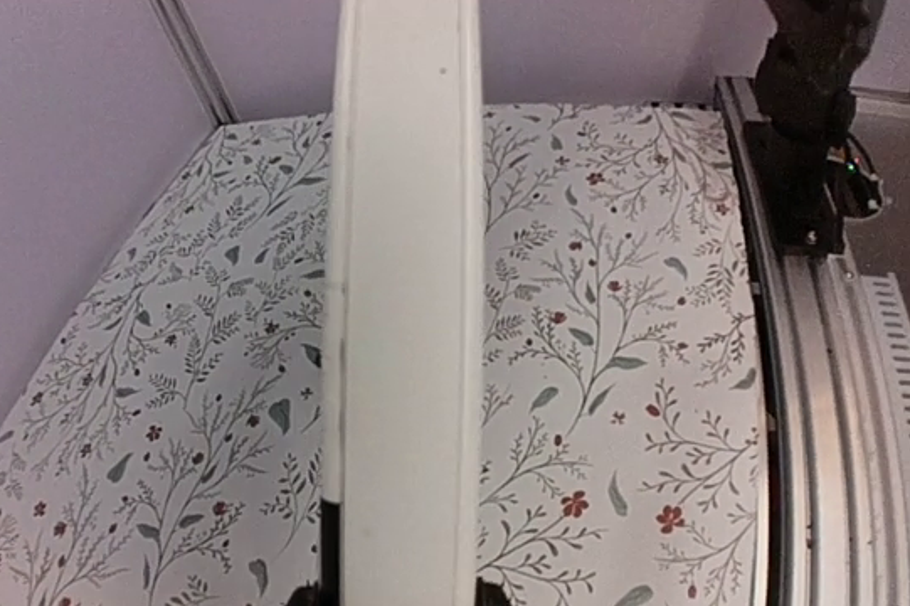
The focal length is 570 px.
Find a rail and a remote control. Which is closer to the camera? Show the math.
Rail: pixel (821, 478), depth ≈ 29.3 cm
Remote control: pixel (402, 310), depth ≈ 8.4 cm
Compare the depths: 8.4 < 29.3
Answer: remote control
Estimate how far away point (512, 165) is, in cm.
57.2
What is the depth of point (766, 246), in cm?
42.2
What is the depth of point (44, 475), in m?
0.468
